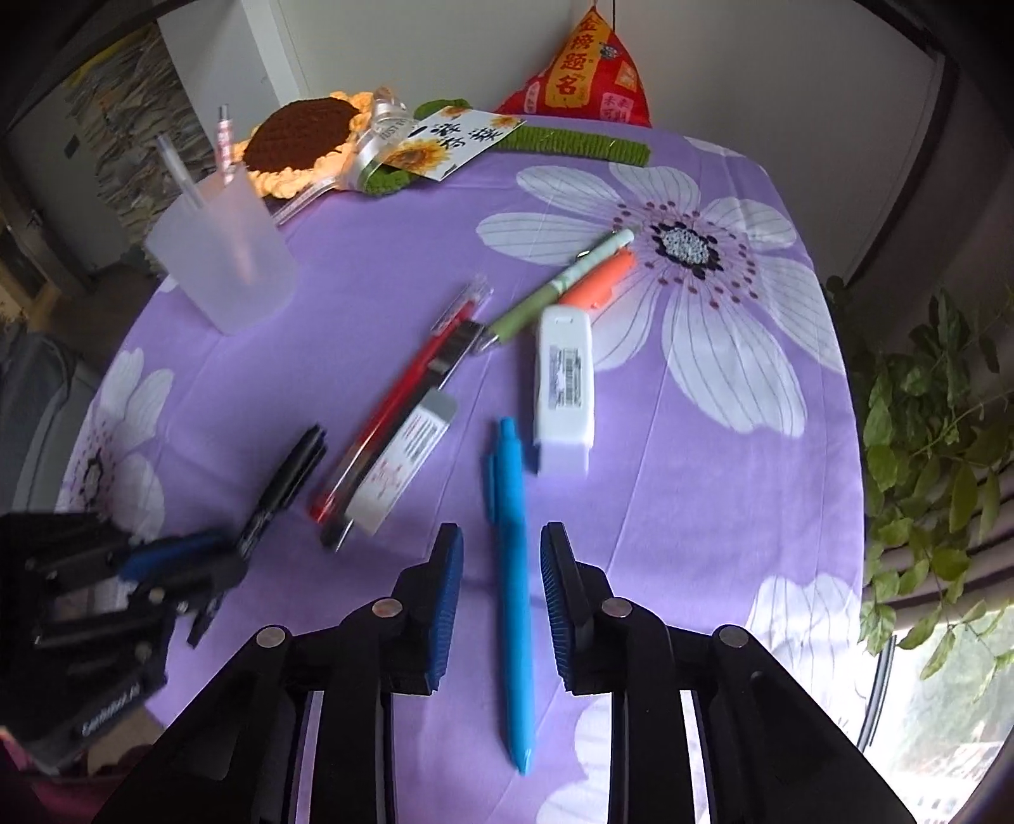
Question: When handing tools across in bottom-to-top image order, which of the blue pen at (505,487) or the orange highlighter at (593,290) passes over last?
Answer: The orange highlighter

Question: If the arm must approach the blue pen at (505,487) from the side without crossing over the frosted plastic cup at (227,255) in the image, should it come from the left or right?
Answer: Right

Question: To stop the frosted plastic cup at (227,255) from being pushed sideways into the orange highlighter at (593,290), which side of the frosted plastic cup at (227,255) should a stopper go on, right or left, as the camera sees it?
Answer: Right

